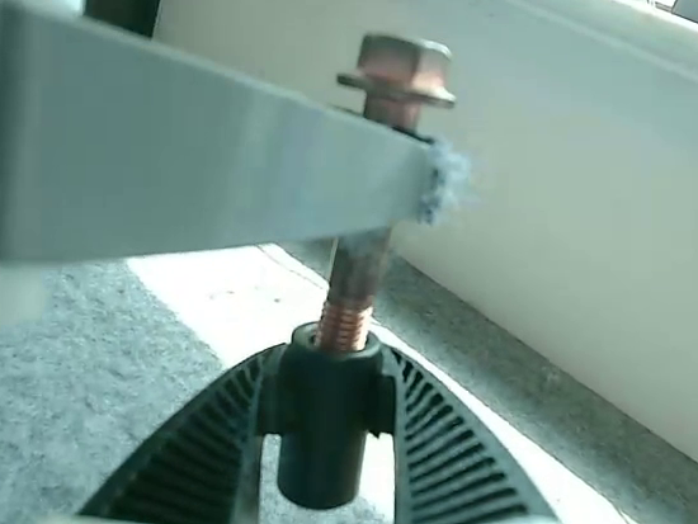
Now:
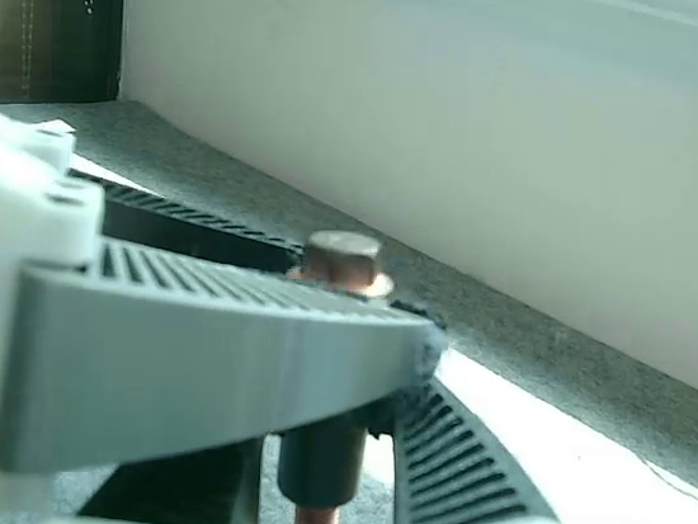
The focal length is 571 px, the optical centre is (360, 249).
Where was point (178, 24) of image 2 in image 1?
[215, 12]
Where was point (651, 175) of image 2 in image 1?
[663, 233]
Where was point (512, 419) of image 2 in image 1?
hidden
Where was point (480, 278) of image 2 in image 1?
[478, 307]
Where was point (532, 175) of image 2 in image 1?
[545, 214]
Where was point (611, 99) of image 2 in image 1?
[634, 153]
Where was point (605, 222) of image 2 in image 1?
[611, 271]
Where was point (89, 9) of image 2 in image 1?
out of view
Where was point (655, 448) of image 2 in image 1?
[631, 501]
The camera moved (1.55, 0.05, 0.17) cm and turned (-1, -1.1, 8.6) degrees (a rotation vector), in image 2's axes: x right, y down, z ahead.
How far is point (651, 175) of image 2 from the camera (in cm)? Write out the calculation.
In image 1: (663, 233)
Lens distortion: small
Corrected for the turn = (663, 233) rotated by (1, 1.1, -8.6) degrees = (671, 176)
Shift in x = 671 - 651 = 20 px
Pixels from centre = 671 - 360 = 311 px
Depth = (focal length · move right - pixels from centre · move ahead) / shift = (571 · 1.55 - 311 · 0.17) / 20 = (885.05 - 52.87) / 20 = 832.18 / 20 = 41.6 cm
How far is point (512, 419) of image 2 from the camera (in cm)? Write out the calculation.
In image 1: hidden, so can't triangulate
Depth ≈ 35.3 cm
